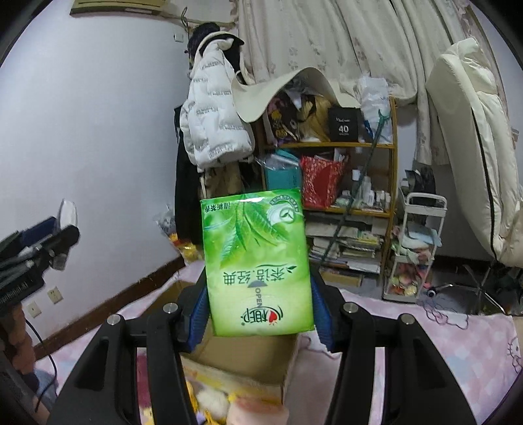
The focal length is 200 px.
Question: Gust hitting the white cart on its centre-facing side: would it move right or left in the photo?
Answer: right

Question: A helper must lay a rope straight from the camera to one object. Which requires the shortest rope, the green tissue pack or the white cart?
Answer: the green tissue pack

Question: Suppose a toss meant for the green tissue pack hit the white cart instead. Did it go wide to the right or left of the target, as seen by the camera?
Answer: right

Question: If a cord tied at the lens exactly reached the white cart, would it be too short for the green tissue pack?
Answer: no

